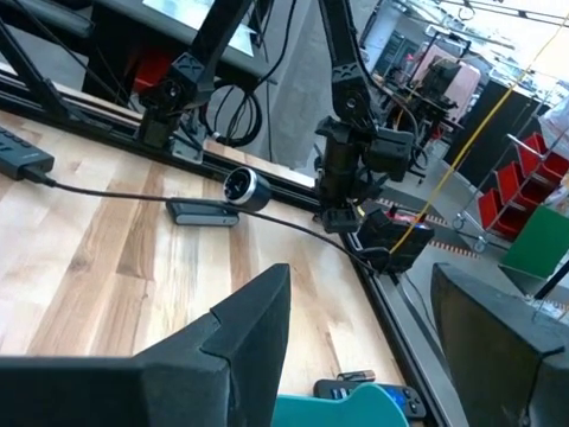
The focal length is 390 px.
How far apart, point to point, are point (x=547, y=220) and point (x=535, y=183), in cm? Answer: 39.8 cm
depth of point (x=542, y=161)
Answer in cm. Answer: 358.5 cm
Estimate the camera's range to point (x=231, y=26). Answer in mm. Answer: 586 mm
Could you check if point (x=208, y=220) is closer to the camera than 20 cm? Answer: no
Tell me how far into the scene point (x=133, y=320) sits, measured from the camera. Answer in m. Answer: 0.390 m
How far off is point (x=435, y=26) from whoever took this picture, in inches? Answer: 192.3 in
